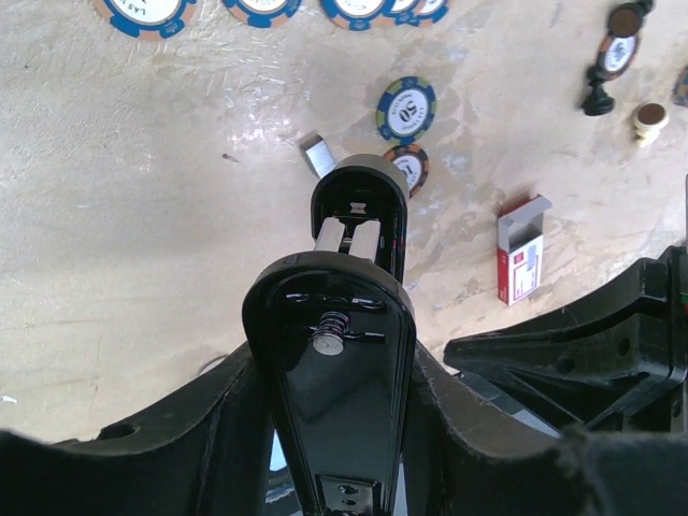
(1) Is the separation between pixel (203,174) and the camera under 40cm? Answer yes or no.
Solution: yes
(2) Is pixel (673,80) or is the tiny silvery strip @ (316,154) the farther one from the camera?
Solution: pixel (673,80)
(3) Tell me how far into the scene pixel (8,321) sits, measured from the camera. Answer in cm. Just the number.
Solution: 23.4
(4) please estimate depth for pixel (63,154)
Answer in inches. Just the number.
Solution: 8.0
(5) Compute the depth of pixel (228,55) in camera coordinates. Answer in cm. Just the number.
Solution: 21.1
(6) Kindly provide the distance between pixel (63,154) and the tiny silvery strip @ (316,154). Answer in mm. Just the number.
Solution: 118
